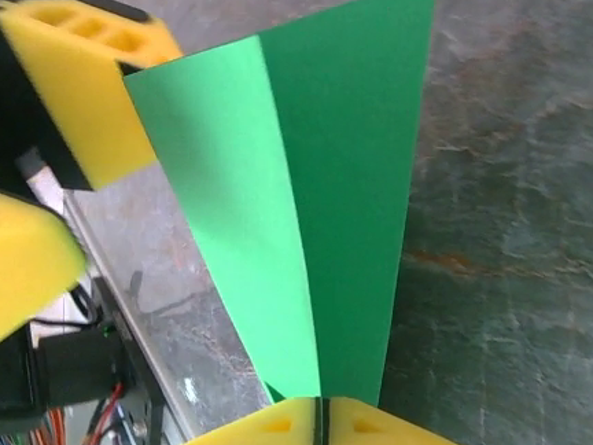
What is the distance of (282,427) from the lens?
79mm

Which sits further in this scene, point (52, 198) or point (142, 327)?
point (52, 198)

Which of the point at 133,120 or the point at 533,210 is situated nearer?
the point at 533,210

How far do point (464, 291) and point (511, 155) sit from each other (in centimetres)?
4.0

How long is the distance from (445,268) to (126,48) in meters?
0.107

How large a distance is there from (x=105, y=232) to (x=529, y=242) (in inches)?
18.36

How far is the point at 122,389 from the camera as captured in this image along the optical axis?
45.8cm

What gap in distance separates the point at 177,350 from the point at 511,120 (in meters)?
0.292

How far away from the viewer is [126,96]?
14.3cm

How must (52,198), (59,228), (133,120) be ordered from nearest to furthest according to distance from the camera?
(59,228), (133,120), (52,198)

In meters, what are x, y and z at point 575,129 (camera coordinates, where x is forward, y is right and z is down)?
(0.115, 0.062, -0.021)

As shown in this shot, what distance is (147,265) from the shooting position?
413 mm

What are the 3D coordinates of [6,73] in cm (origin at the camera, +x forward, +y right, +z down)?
(15.6, -8.2, -4.2)

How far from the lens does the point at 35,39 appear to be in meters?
0.142

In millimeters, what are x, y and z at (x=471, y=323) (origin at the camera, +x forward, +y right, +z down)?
(144, 48, 28)

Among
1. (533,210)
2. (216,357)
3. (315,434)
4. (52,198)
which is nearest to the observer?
(315,434)

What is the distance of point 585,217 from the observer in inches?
4.51

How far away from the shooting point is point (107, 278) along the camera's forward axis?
0.535 meters

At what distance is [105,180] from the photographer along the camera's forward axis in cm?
17.2

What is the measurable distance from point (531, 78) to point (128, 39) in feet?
0.343

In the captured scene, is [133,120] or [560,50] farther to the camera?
[133,120]

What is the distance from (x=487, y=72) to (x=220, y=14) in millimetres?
173

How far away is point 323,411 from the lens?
0.271ft
